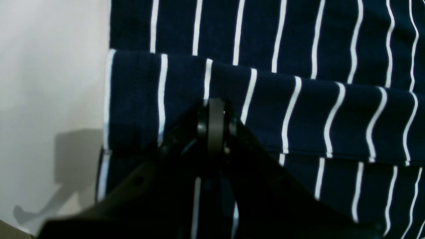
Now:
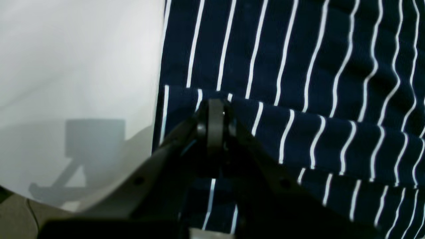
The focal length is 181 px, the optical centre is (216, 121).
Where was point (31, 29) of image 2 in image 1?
out of view
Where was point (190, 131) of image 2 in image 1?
on the gripper
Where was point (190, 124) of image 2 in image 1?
on the gripper
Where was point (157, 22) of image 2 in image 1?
out of view
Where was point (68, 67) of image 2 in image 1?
out of view
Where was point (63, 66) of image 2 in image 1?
out of view
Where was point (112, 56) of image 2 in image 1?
out of view
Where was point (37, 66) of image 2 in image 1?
out of view
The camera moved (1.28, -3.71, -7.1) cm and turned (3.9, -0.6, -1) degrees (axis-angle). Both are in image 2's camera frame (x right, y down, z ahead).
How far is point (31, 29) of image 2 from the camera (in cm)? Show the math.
Same point in image 1: out of view, so can't triangulate
Depth ≈ 14.7 cm
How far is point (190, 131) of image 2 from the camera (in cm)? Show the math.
Same point in image 1: it moves with the camera, so can't triangulate
Depth ≈ 9.4 cm
